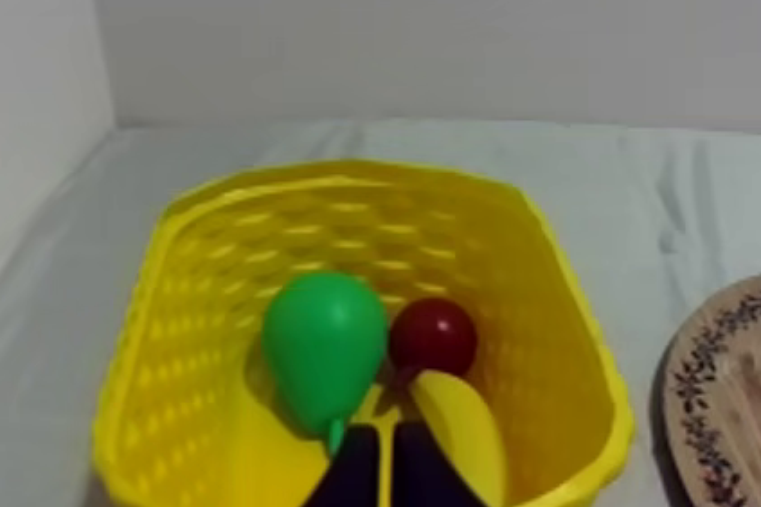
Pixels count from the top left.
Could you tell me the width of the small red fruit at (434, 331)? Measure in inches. 1.8 in
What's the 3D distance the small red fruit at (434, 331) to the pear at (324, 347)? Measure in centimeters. 6.2 cm
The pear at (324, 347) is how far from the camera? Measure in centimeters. 33.9 cm
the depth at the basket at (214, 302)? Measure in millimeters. 376 mm
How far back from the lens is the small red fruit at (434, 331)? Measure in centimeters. 36.4 cm
